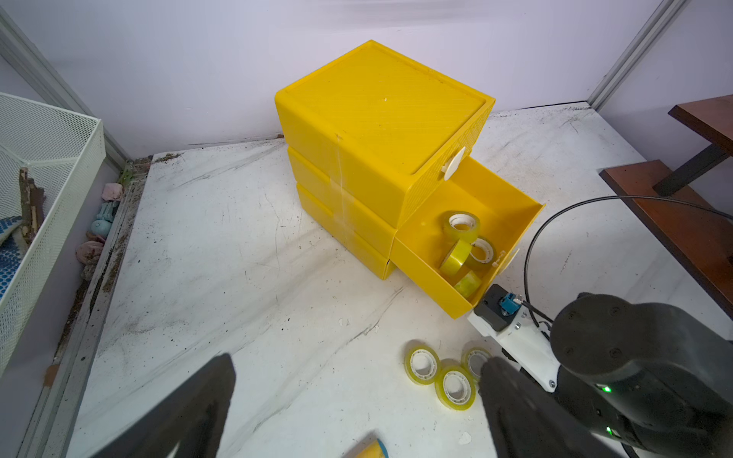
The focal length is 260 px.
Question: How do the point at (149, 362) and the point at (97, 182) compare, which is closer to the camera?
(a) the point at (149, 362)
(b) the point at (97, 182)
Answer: a

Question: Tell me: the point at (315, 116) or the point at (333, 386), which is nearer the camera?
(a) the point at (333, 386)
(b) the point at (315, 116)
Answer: b

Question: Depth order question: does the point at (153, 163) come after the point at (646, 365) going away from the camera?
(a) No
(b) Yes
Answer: b

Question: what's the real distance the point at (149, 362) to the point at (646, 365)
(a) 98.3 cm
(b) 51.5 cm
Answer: b

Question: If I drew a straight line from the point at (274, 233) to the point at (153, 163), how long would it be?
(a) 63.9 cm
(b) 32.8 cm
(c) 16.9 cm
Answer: b

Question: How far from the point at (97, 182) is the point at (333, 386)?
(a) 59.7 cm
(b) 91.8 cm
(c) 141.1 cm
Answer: a

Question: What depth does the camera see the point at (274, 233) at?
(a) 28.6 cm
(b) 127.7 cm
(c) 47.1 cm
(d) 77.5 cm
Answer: c

